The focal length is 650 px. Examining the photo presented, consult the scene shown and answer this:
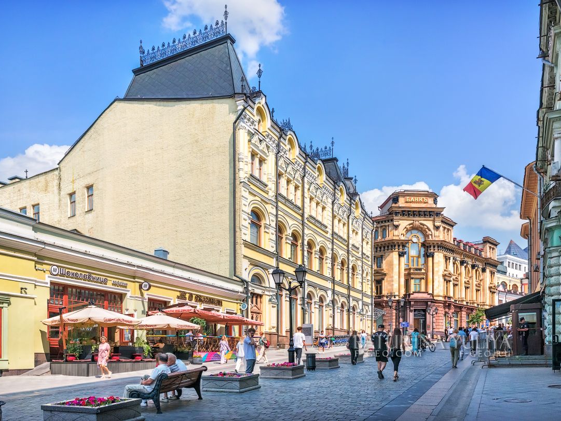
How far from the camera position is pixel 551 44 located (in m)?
25.0

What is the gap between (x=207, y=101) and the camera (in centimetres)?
3848

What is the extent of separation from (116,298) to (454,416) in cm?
1838

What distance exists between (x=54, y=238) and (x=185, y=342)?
808 cm

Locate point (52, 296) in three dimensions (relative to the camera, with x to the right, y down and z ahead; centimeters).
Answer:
(-815, 308, 2310)

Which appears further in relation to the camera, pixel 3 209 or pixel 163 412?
pixel 3 209

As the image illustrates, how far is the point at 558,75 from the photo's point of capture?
2318 centimetres

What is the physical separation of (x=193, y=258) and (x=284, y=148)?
1068 centimetres

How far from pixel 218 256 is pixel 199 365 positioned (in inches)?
469

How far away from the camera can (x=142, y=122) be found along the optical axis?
132 feet

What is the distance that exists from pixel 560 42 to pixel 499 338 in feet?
43.3

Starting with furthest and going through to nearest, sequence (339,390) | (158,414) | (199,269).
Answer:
(199,269) > (339,390) > (158,414)

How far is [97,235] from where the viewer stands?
41.3 m

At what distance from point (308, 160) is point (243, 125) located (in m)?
12.0

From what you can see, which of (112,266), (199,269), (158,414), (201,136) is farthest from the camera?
(201,136)

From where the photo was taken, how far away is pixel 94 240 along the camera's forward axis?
25145 mm

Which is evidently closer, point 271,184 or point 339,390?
point 339,390

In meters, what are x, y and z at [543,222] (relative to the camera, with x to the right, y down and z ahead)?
(10.26, 0.47, 25.19)

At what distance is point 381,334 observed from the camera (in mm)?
19601

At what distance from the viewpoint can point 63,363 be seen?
67.7ft

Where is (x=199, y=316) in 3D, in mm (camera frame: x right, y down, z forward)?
(-3456, 4512, 27385)

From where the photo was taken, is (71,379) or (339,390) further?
(71,379)

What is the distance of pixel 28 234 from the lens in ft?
71.4
